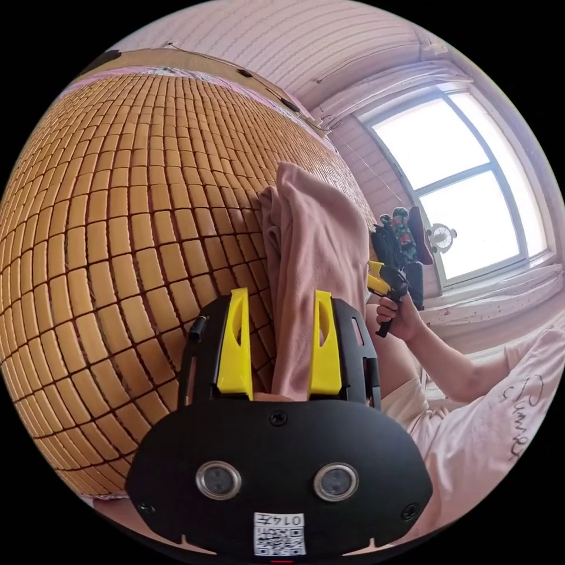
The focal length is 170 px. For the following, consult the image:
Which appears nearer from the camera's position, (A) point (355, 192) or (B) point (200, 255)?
(B) point (200, 255)

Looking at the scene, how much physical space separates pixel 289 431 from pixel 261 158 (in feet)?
1.48

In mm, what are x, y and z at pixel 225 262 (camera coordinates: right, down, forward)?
(-72, -32, 193)

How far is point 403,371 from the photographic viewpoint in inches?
13.96

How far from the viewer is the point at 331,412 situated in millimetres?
47

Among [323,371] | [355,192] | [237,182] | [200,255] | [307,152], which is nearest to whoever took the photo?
[323,371]

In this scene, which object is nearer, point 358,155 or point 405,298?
point 405,298

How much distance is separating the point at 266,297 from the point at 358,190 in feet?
4.13

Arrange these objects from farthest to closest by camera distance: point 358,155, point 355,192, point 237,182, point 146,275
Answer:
point 358,155 → point 355,192 → point 237,182 → point 146,275

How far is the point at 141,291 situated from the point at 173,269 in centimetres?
4.0

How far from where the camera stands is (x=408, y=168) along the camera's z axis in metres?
1.31

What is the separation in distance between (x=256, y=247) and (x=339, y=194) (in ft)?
0.51

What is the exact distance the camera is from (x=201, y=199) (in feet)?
0.61

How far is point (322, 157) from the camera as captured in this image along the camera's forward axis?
68.5 cm

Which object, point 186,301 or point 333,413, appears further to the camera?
point 186,301

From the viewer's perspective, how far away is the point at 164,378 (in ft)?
0.38

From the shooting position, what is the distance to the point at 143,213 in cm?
13.0

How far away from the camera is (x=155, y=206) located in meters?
0.14

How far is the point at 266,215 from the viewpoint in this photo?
0.797 ft

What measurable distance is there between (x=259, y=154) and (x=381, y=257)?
748mm

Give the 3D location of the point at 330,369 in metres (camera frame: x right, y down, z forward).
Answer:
(0.021, 0.037, 0.069)

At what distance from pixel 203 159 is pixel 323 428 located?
340 millimetres

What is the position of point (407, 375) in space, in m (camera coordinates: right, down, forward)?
(0.340, 0.238, 0.347)
